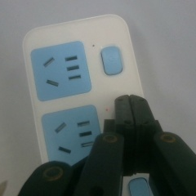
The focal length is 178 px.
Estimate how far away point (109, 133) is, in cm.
7.4
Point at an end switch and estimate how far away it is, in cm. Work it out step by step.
Pixel: (112, 60)
Edge pixels: (109, 47), (115, 74)
Apparent size = √((115 - 109)² + (74 - 47)²) = 28 px
Physical size ≈ 1.8 cm
Distance = focal length × physical size / apparent size = 178 × 1.8 / 28 = 11.4 cm
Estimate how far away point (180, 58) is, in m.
0.145
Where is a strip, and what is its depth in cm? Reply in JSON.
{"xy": [63, 40], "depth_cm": 11.4}
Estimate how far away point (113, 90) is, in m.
0.111
